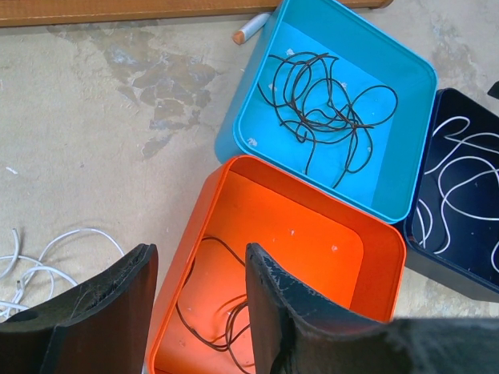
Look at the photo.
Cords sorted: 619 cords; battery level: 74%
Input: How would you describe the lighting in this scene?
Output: Bright and fairly even.
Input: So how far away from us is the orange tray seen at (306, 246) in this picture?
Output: ~341 millimeters
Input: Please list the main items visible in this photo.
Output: Plastic bins, cords and black gripper fingers.
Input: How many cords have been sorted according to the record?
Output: The record states that 619 cords have been sorted.
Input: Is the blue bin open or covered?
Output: The blue bin is open.
